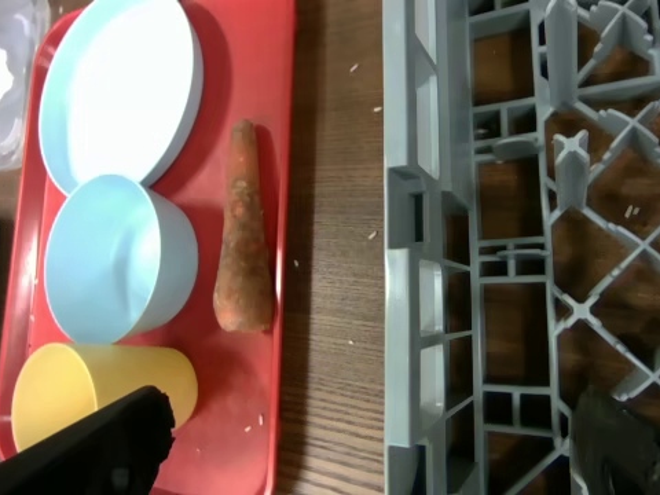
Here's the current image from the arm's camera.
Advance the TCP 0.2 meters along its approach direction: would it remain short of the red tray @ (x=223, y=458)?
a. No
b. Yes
a
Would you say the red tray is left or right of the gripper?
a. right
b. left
b
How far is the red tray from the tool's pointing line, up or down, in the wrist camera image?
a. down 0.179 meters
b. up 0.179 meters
a
